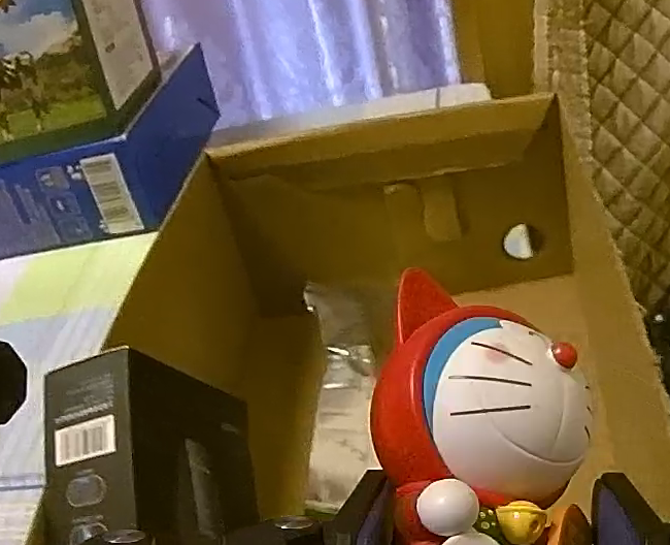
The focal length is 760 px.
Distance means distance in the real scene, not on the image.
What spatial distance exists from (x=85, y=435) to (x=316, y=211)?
242 millimetres

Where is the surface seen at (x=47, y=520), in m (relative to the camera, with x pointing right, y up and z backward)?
(-0.104, -0.084, -0.249)

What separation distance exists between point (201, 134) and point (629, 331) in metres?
0.595

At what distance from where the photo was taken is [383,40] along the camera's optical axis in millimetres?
1550

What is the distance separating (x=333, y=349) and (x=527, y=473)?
0.887 feet

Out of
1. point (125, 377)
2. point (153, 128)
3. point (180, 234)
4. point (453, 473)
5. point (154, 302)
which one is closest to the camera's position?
point (453, 473)

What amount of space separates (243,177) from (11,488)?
0.812 feet

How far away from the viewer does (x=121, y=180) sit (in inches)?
25.19

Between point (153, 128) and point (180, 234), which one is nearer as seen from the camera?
point (180, 234)

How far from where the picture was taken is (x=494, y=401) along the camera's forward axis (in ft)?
0.405

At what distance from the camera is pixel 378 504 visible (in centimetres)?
12.2

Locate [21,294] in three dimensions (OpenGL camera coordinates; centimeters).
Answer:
(-27.9, -1.7, -64.6)

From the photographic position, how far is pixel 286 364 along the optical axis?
0.478m

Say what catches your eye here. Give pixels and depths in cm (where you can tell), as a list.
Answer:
- toy (490, 447): 12.2 cm
- cardboard box (629, 374)

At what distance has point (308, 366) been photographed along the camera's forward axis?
0.471 m

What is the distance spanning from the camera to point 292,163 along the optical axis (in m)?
0.450

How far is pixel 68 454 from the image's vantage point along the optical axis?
0.257 meters

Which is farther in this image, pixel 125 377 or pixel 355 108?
pixel 355 108
